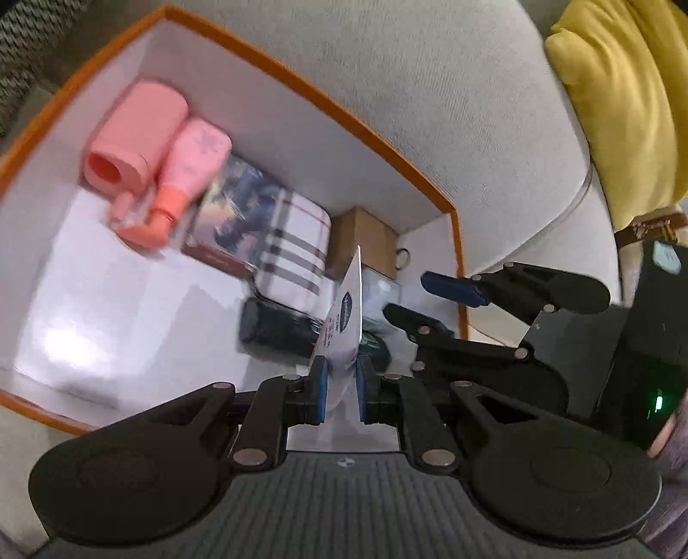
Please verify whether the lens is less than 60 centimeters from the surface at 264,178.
yes
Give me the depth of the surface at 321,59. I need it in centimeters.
about 18.7 centimeters
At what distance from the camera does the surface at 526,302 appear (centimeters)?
about 19.2 centimeters
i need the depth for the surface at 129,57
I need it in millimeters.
about 106 millimeters
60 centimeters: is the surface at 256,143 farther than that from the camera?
no
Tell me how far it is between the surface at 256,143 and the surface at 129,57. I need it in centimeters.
about 12.8 centimeters
